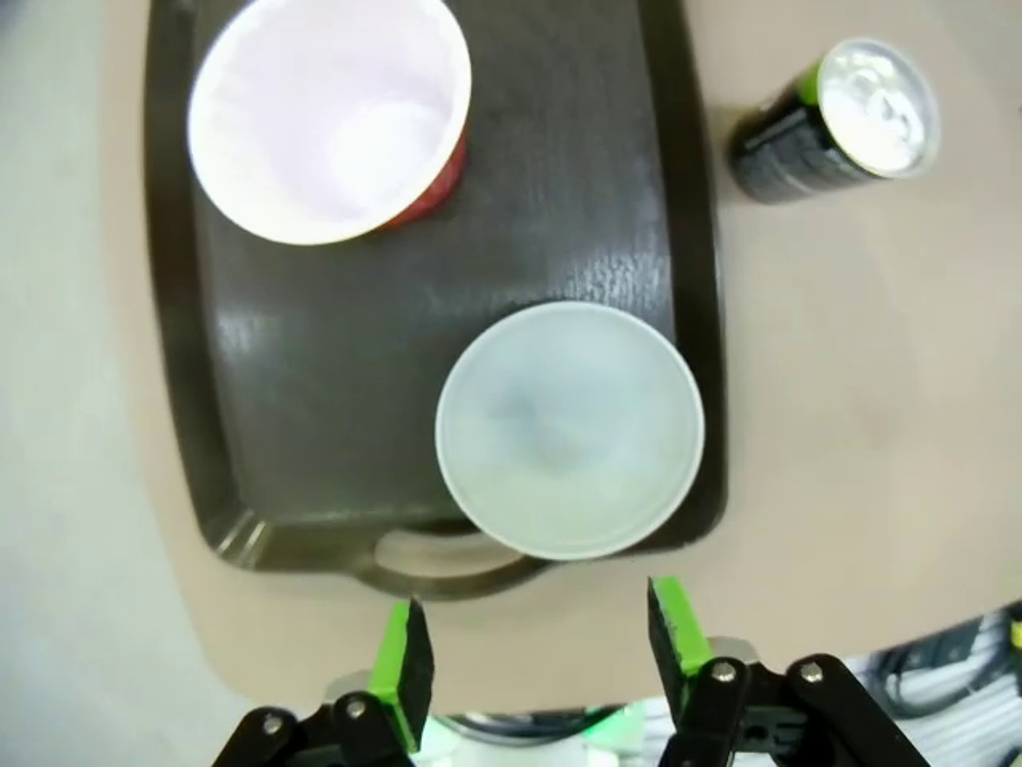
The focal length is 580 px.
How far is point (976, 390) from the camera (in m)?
0.275
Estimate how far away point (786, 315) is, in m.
0.277
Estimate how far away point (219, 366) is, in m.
0.299
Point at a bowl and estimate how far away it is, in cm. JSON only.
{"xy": [572, 429], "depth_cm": 29.0}
